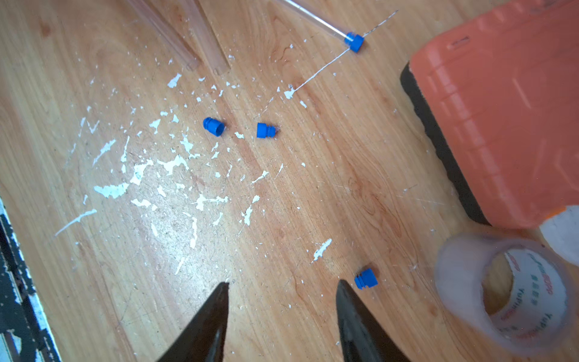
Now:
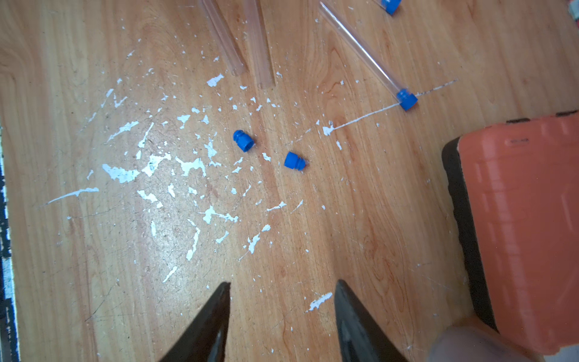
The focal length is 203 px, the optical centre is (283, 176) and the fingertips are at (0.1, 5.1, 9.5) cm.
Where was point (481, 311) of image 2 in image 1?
[472, 213]
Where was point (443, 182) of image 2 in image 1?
[409, 107]
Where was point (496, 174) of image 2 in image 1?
[447, 78]
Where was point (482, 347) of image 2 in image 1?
[479, 242]
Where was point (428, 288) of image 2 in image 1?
[419, 208]
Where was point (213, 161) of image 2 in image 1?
[192, 153]
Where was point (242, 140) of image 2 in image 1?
[212, 125]
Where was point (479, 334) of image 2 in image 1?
[477, 234]
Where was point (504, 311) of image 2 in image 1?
[488, 202]
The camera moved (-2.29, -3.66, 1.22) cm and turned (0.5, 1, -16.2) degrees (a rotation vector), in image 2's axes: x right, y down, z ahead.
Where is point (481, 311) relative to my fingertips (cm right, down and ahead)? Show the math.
Match in image 1: (472, 213)
Lens distortion: small, but non-square pixels can throw off triangulation
Estimated depth ≈ 20.9 cm
Right of the camera ≈ 20.5 cm
Down from the camera ≈ 13.0 cm
From the fingertips = (right, down, depth) − fingertips = (20.5, 13.0, 20.9) − (0.1, 5.1, 9.5) = (20.4, 7.9, 11.4) cm
Between the fingers? no
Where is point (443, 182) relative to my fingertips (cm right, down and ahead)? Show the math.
Match in image 1: (409, 107)
Lens distortion: small, but non-square pixels can throw off triangulation
Estimated depth ≈ 23.7 cm
Right of the camera = (x − centre x) × depth / focal length = (443 − 283) × 23.7 / 203 = 18.7 cm
Down from the camera = (y − centre y) × depth / focal length = (182 − 176) × 23.7 / 203 = 0.7 cm
From the fingertips = (right, down, depth) − fingertips = (18.7, 0.7, 23.7) − (0.1, 5.1, 9.5) = (18.6, -4.4, 14.2) cm
Between the fingers? no
